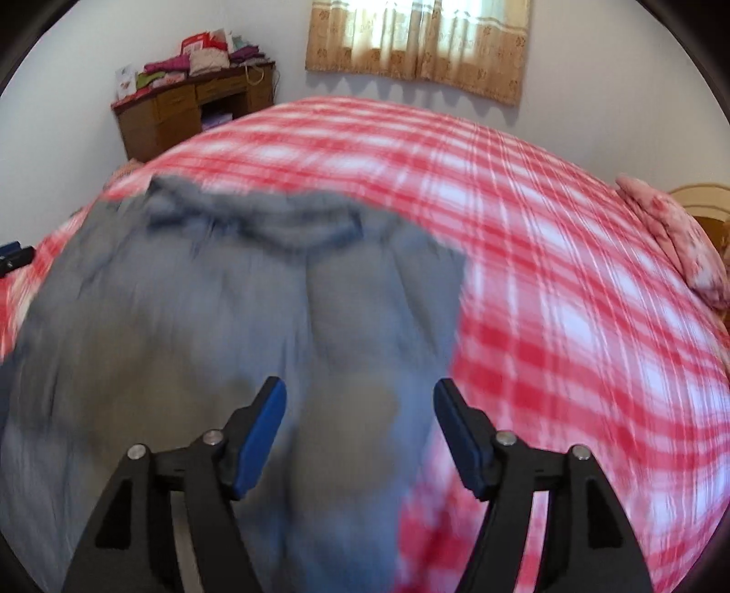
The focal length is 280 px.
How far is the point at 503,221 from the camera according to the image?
12.69 inches

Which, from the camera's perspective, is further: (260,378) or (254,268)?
(254,268)

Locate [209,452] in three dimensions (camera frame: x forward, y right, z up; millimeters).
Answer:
(67, -44, -42)

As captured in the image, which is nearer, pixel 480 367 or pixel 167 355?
pixel 167 355

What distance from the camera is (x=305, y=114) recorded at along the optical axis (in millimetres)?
665

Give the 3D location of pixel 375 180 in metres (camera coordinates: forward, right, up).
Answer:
(0.362, 0.027, 0.181)

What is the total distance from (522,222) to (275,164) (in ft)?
1.265

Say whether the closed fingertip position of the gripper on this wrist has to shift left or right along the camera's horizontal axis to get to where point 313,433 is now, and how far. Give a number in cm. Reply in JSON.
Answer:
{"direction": "left", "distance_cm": 2.2}

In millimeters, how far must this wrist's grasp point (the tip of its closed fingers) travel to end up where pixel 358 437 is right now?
25

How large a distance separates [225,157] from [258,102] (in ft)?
6.238

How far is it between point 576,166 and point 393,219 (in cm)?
104.2

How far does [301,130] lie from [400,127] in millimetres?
250

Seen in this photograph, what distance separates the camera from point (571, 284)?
0.251m

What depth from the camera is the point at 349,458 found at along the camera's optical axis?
0.118 metres

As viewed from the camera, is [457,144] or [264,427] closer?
[264,427]

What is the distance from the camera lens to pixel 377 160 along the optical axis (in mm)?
414

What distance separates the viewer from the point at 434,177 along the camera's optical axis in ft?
1.273

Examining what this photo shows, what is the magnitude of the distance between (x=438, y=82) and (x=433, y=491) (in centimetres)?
207.4

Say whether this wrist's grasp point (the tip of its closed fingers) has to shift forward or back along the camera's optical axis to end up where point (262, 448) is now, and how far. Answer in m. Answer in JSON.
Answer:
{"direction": "back", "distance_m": 0.045}

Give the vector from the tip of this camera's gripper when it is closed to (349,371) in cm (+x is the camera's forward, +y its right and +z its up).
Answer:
(1.9, -0.5, 0.3)

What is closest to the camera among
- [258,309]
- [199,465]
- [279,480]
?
[199,465]

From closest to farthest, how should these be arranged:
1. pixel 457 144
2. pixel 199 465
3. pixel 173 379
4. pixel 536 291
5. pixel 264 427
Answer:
1. pixel 199 465
2. pixel 264 427
3. pixel 173 379
4. pixel 536 291
5. pixel 457 144

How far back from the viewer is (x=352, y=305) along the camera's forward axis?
174mm

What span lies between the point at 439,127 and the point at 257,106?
179.6 centimetres

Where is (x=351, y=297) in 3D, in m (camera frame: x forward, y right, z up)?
(0.178, -0.003, 0.008)

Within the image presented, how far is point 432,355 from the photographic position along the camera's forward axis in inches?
6.41

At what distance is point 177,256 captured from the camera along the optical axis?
0.218 metres
